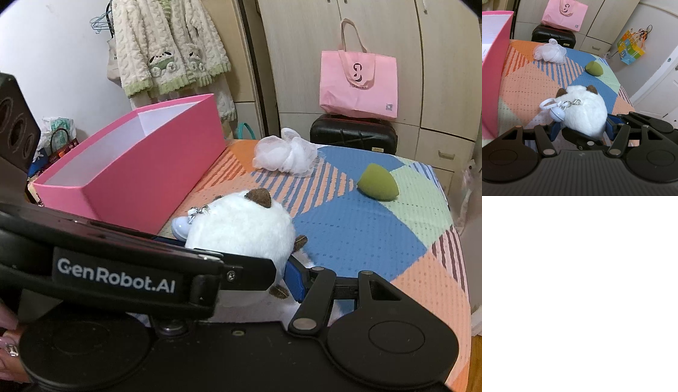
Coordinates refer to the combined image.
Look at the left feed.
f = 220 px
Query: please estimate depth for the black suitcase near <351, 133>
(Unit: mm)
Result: 715
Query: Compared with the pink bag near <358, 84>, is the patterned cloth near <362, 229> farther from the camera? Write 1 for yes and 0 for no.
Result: 0
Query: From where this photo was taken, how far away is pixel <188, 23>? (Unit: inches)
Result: 31.3
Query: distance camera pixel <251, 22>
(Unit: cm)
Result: 89.0
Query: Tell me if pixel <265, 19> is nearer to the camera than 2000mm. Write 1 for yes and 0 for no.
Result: 1
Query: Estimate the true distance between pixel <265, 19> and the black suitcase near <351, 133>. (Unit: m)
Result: 0.636
